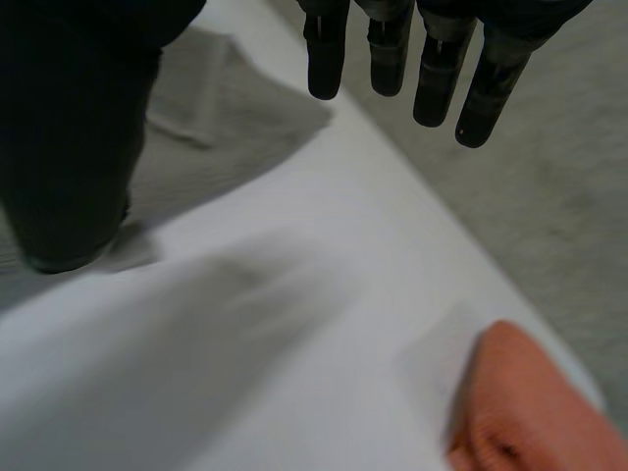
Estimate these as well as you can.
the point at [141, 224] depth from viewpoint:
25.5 centimetres
nearer to lens (the point at [580, 293] / the point at [27, 386]):
the point at [27, 386]
distance between the point at [609, 372] and the point at [141, 224]:
72.0 centimetres
the point at [159, 450] observed depth:
18.0 centimetres
line length the point at [580, 293] to the point at [388, 446]:
50.8 centimetres
shallower of the point at [609, 372] and the point at [388, 446]:
the point at [388, 446]
distance between the point at [512, 267] and the point at [159, 450]:
63.0 centimetres
